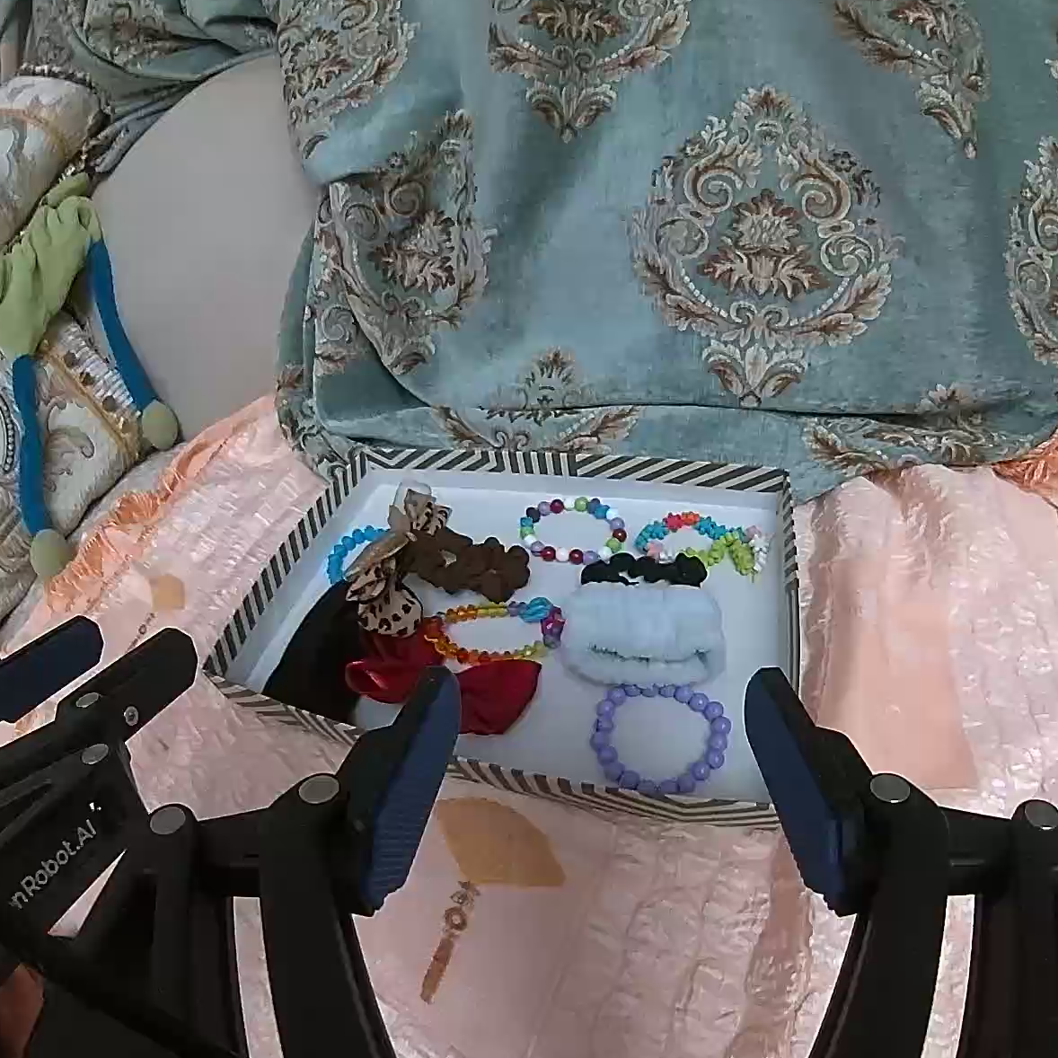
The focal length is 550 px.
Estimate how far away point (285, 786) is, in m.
0.25
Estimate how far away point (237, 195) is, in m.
0.45
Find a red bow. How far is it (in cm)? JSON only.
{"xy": [497, 692], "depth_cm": 27.0}
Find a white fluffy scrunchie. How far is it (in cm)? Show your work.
Position in the image: (646, 636)
Edges: (563, 634), (722, 634)
Span in pixels = 722 - 563 = 159 px
Actual span ~ 7.8 cm
Distance = focal length * actual span / span in pixels = 550 * 7.8 / 159 = 27.0 cm
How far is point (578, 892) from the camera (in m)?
0.20
